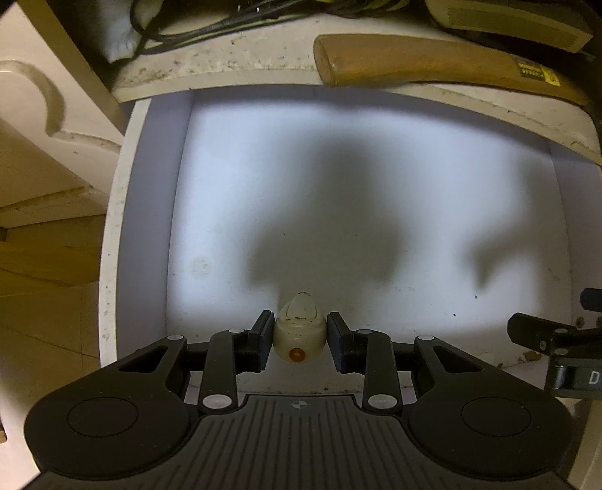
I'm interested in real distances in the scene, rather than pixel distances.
> What's the spatial distance between the spot at column 141, row 239 and the spot at column 253, row 282? Roughly is fine.
About 0.08 m.
> What's the spatial distance between the spot at column 294, row 233 and the spot at column 226, row 221? Roughly is fine.
About 0.05 m.
> What's the spatial distance between the spot at column 200, row 67 and the spot at column 204, row 401? Roughly is fine.
About 0.16 m.
> Looking at this photo, is the spot at column 88, row 341 or the spot at column 294, row 233 farther from where the picture was taken?
The spot at column 88, row 341.
